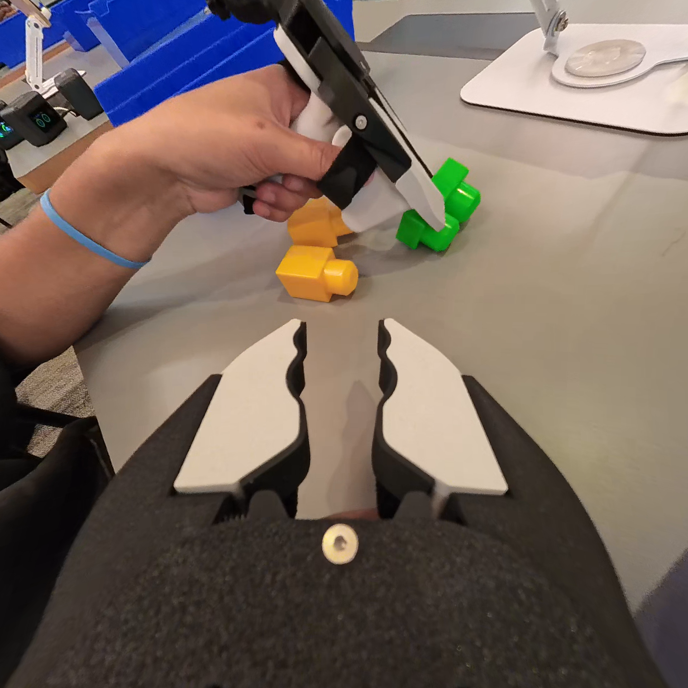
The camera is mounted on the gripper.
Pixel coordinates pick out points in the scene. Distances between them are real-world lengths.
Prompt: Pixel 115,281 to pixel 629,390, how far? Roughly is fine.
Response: roughly 36 cm

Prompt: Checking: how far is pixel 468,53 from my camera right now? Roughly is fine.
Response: It's 38 cm away.

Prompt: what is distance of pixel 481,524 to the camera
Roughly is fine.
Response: It's about 6 cm away.

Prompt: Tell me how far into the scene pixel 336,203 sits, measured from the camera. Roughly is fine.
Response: 19 cm from the camera.

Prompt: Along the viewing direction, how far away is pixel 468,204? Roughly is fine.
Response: 22 cm from the camera.

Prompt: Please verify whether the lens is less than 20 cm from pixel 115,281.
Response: No.

